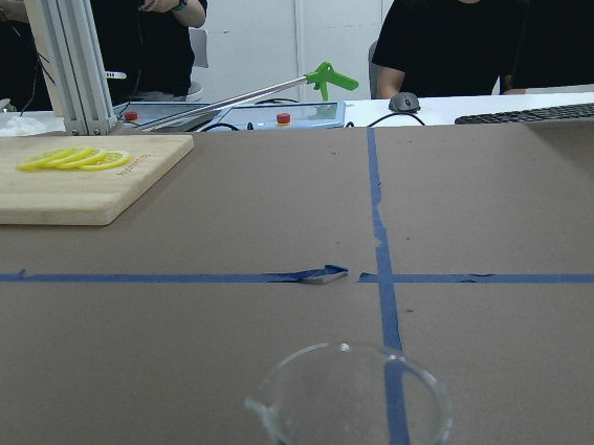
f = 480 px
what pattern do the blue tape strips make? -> a cross of two lines
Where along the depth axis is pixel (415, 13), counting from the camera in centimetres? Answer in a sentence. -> Its depth is about 151.9 centimetres.
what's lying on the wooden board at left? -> A row of overlapping yellow slices that look like lemon.
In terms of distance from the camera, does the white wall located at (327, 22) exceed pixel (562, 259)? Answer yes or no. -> yes
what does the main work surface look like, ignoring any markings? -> It's a flat, plain brown surface.
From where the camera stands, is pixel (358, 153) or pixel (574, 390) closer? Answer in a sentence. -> Pixel (574, 390) is in front.
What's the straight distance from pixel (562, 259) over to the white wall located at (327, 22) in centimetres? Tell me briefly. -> Approximately 230.2 centimetres.
